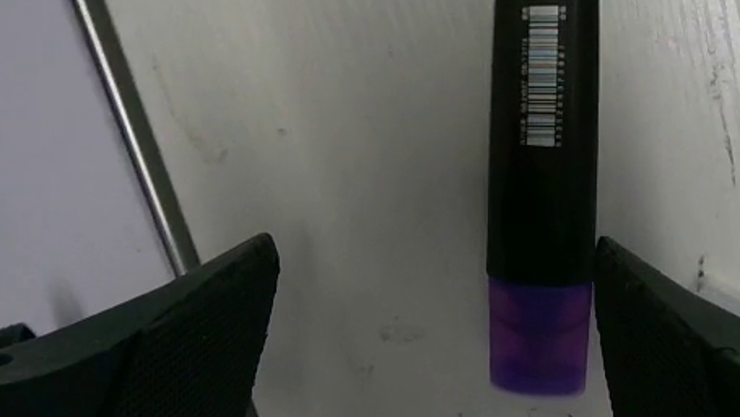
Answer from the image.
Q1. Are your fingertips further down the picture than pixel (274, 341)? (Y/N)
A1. N

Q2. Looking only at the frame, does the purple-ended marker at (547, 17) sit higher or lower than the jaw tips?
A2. higher

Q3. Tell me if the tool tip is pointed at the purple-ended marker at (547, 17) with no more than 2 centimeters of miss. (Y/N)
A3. N

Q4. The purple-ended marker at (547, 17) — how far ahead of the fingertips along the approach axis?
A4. ~4.0 centimeters

